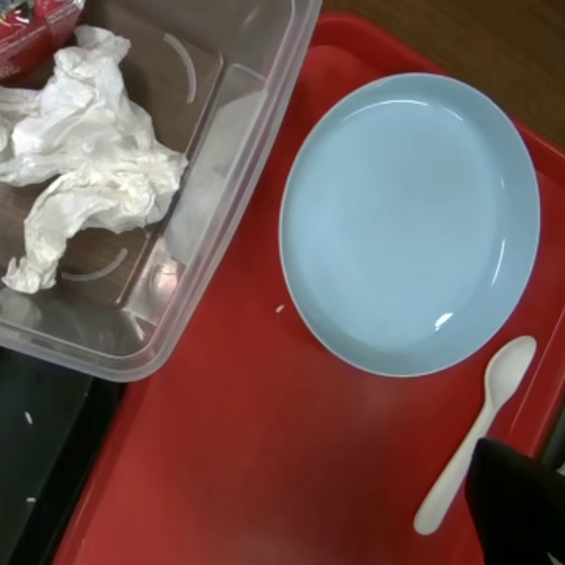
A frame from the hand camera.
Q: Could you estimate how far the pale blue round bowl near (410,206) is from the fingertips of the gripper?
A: 0.277 m
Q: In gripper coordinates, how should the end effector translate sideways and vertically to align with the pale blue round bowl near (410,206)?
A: 0.120 m right / 0.028 m down
